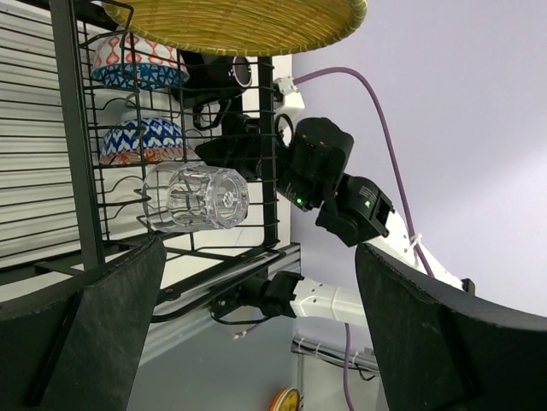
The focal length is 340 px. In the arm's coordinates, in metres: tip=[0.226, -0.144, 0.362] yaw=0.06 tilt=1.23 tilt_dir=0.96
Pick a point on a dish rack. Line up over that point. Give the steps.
Dish rack: pixel (46, 150)
Spot straight below the gripper: (106, 230)
Error right in the image ~ 0.077 m (as if seen from straight overhead; perspective puts the point's pixel left of the landing spot)
Error up in the image ~ 0.070 m
Image right, in the arm's axes = (cos(yaw), sin(yaw)) = (cos(0.06), sin(0.06)) = (0.998, 0.060)
Image up, in the arm's axes = (-sin(yaw), cos(yaw)) = (-0.060, 0.998)
Move = error right * image right + error up * image up = 0.077 * (0.998, 0.060) + 0.070 * (-0.060, 0.998) = (0.073, 0.074) m
Goal = tip + move = (0.226, -0.144) + (0.073, 0.074) = (0.299, -0.070) m
Distance to move = sqrt(0.073**2 + 0.074**2) = 0.104 m
Lined up before the move (within 0.02 m)? 0.104 >= 0.02, so no
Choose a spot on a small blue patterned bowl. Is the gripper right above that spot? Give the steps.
Small blue patterned bowl: pixel (164, 143)
Spot straight below the gripper: (106, 230)
Error right in the image ~ 0.155 m
Error up in the image ~ 0.081 m
Image right, in the arm's axes = (cos(yaw), sin(yaw)) = (cos(0.06), sin(0.06)) = (0.998, 0.060)
Image up, in the arm's axes = (-sin(yaw), cos(yaw)) = (-0.060, 0.998)
Move = error right * image right + error up * image up = 0.155 * (0.998, 0.060) + 0.081 * (-0.060, 0.998) = (0.150, 0.090) m
Goal = tip + move = (0.226, -0.144) + (0.150, 0.090) = (0.376, -0.054) m
Distance to move = sqrt(0.150**2 + 0.090**2) = 0.175 m
Lined up (within 0.02 m)? 0.175 >= 0.02, so no
